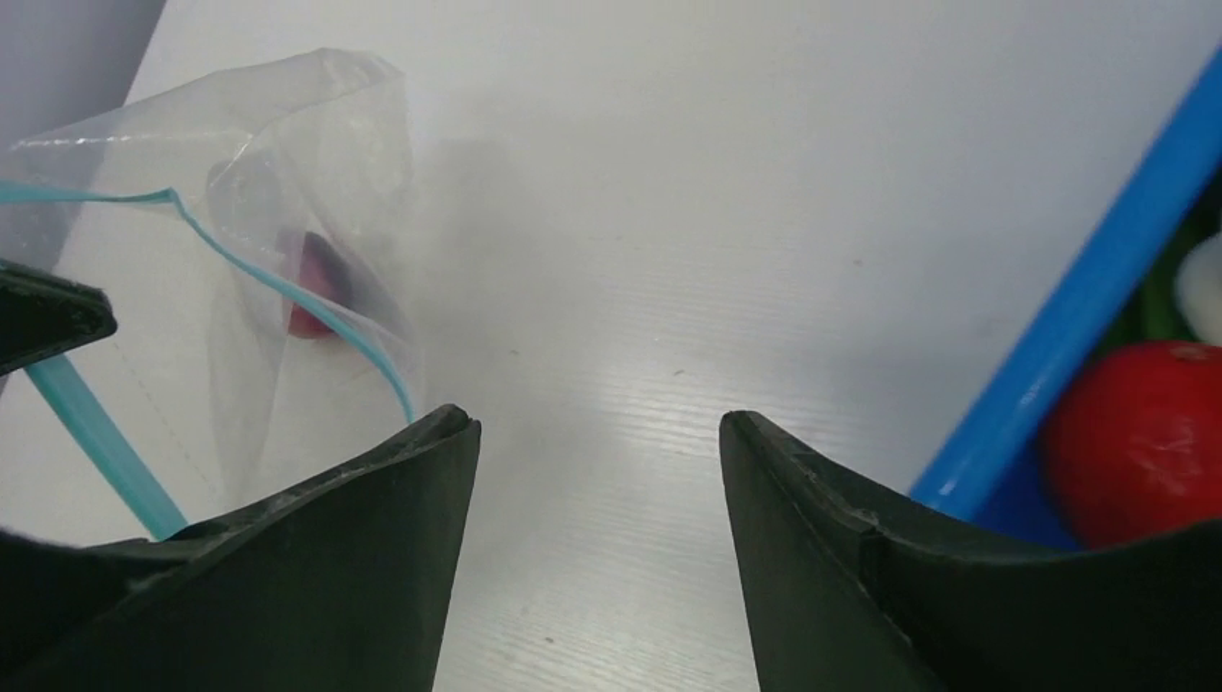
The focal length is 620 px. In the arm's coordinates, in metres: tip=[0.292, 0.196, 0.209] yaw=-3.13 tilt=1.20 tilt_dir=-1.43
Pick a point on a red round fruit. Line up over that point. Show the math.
Red round fruit: at (1130, 436)
Where the gripper would land: (725, 484)
Gap right in the image ≈ 0.137 m
Gap up in the image ≈ 0.000 m
Image right, in the arm's axes = (cos(yaw), sin(yaw)) = (cos(-3.13), sin(-3.13)) = (-1.000, -0.012)
Image up, in the arm's axes = (-sin(yaw), cos(yaw)) = (0.012, -1.000)
Move = gap right * image right + gap up * image up = 0.137 * (-1.000, -0.012) + 0.000 * (0.012, -1.000) = (-0.137, -0.002) m
New position = tip + move = (0.292, 0.196) + (-0.137, -0.002) = (0.155, 0.194) m
Distance to move = sqrt((-0.137)^2 + (-0.002)^2) = 0.137 m
Lined up to begin with (within 0.02 m)? 0.137 >= 0.02, so no
